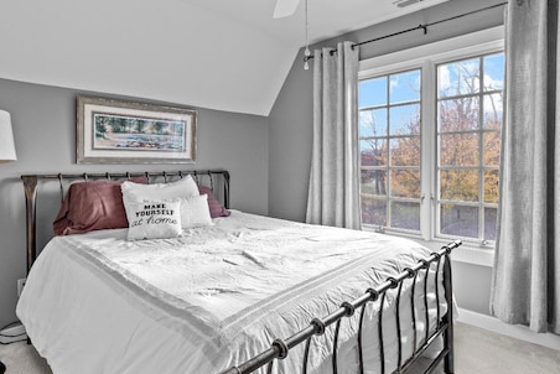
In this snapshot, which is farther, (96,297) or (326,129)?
(326,129)

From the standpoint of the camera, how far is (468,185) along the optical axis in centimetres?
272

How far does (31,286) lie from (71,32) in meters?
1.72

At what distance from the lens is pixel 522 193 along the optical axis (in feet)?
7.67

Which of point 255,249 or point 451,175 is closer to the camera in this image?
point 255,249

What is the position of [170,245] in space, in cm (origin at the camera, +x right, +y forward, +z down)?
(-66, 212, 35)

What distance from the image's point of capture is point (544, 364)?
2152 mm

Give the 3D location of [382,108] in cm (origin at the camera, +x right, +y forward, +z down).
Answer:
(96, 322, -74)

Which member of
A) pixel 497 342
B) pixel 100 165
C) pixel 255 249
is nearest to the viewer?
pixel 255 249

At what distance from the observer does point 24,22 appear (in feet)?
7.30

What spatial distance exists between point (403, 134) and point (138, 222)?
2.28 meters

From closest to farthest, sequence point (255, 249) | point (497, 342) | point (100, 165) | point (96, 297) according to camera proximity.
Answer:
1. point (96, 297)
2. point (255, 249)
3. point (497, 342)
4. point (100, 165)

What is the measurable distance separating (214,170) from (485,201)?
2487 mm

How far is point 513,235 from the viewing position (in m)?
2.34

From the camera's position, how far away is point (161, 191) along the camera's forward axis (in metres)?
2.65

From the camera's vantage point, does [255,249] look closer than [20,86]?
Yes

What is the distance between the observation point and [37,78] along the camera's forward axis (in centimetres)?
251

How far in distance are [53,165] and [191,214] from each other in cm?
112

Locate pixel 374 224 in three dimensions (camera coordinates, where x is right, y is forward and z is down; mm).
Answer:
(903, 3312, 355)

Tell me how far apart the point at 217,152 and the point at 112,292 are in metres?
2.38

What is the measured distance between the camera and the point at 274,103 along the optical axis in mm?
4069

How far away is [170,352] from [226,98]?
2948 mm

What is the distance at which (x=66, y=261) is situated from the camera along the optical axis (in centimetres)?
194
